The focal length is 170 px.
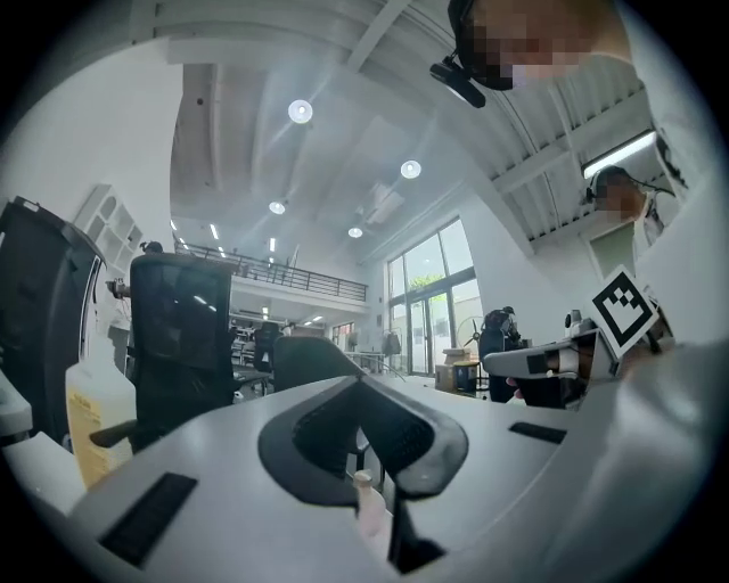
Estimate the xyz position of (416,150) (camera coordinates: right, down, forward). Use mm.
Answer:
(1470, -3926, 3845)

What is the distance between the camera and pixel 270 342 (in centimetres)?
262.5

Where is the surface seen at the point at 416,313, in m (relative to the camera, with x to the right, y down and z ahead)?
(1.732, 0.687, 5.428)

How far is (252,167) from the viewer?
4326mm

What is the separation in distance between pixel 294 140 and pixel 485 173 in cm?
516.3

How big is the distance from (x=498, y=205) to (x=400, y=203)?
3974 mm

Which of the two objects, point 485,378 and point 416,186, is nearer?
point 485,378

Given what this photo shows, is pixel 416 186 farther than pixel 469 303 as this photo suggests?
Yes

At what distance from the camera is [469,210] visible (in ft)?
12.690

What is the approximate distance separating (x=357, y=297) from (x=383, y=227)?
3.176 m

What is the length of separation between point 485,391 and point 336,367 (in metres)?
3.382

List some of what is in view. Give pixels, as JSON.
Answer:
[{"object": "bottle", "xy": [367, 509]}]

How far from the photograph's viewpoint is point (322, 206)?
600.4 cm

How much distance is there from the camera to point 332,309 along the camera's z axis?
6.760m

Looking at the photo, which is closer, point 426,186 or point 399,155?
point 399,155

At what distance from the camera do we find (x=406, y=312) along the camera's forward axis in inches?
226.18

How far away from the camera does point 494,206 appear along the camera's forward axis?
166.5 centimetres

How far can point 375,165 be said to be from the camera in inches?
174.82
